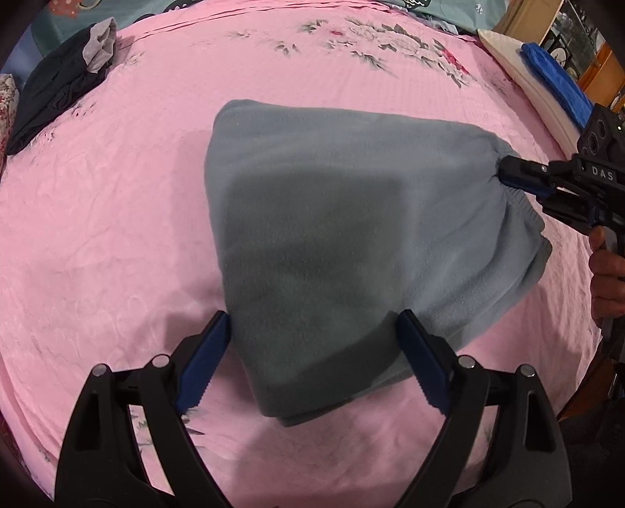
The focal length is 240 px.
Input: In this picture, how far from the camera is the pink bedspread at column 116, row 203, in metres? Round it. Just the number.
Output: 0.14
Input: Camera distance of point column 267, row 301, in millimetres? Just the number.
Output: 104
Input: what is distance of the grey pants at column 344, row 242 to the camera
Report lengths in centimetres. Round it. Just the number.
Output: 11
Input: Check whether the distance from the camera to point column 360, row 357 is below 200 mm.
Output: Yes.
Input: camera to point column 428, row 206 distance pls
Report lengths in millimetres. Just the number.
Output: 132
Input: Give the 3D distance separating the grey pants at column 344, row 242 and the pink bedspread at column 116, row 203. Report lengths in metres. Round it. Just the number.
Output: 0.17
